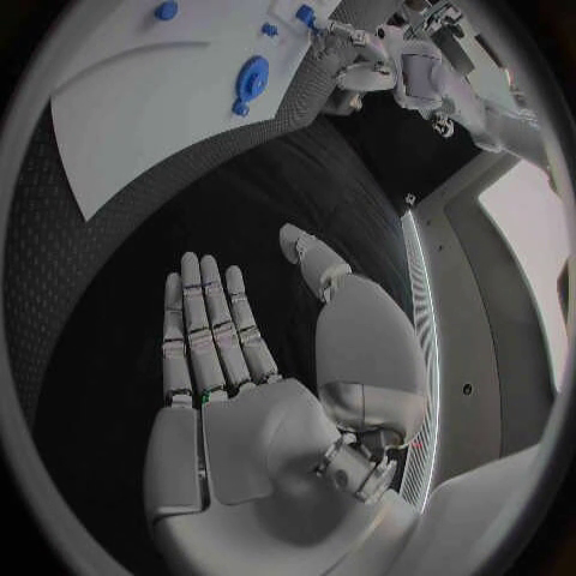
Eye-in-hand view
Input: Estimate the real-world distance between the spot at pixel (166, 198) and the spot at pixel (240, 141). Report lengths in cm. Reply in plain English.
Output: About 18.2 cm, straight-line.
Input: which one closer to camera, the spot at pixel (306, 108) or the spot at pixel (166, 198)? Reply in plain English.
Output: The spot at pixel (166, 198) is closer.
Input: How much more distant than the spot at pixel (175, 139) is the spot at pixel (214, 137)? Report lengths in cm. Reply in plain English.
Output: The spot at pixel (214, 137) is farther by 6.6 cm.
